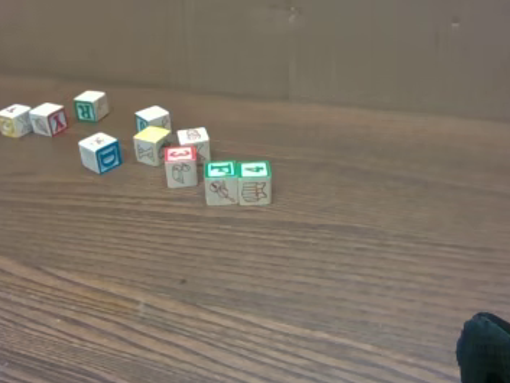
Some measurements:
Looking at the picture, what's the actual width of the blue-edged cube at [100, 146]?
A grasp on the blue-edged cube at [100, 146] requires a jaw opening of about 4.2 cm.
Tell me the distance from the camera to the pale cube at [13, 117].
The distance from the camera to the pale cube at [13, 117] comes out to 55.9 cm.
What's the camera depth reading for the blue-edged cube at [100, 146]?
From where the picture was taken, the blue-edged cube at [100, 146] is about 48.5 cm away.
